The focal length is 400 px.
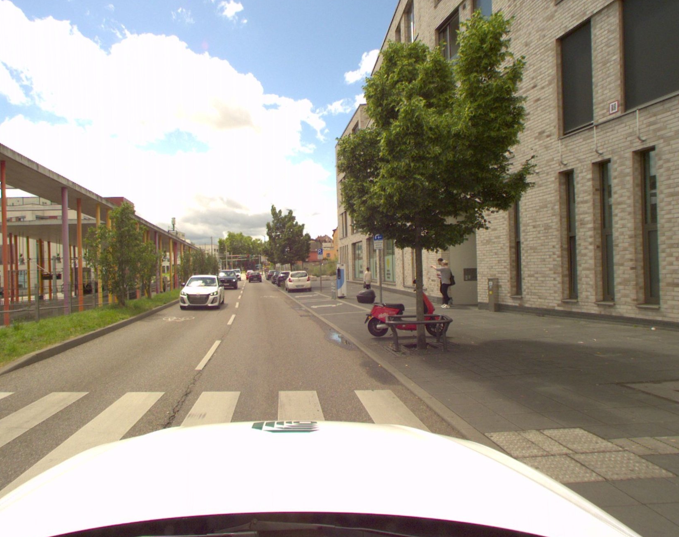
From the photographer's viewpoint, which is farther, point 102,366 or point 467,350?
point 467,350

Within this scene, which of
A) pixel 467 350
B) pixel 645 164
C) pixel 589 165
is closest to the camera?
pixel 467 350

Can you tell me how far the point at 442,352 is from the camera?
7.47m

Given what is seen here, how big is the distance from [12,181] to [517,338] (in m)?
20.7

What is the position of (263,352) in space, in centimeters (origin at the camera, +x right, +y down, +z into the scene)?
(-152, 161, 757)

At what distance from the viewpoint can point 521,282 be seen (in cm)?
1277

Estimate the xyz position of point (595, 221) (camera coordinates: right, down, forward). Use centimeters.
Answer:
(583, -109, 1042)

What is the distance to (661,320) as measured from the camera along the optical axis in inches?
361

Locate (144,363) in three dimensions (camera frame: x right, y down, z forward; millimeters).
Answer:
(-3425, 1630, 6498)

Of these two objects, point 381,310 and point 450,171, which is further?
point 381,310

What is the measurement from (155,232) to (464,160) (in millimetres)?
33428

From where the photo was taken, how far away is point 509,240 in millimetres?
12936

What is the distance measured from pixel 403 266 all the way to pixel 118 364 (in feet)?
55.3

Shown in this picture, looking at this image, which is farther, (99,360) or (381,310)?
(381,310)

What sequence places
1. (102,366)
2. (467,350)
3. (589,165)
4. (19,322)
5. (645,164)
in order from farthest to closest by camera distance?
(589,165) → (645,164) → (19,322) → (467,350) → (102,366)

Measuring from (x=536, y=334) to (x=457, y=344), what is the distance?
78.4 inches

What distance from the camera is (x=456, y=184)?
770cm

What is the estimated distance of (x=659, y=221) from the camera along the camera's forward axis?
9129 millimetres

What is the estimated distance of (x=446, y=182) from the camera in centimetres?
812

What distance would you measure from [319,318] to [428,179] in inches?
279

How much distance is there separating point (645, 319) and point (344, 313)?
793 centimetres

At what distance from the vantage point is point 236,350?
7715mm

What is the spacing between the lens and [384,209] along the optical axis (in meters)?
7.28
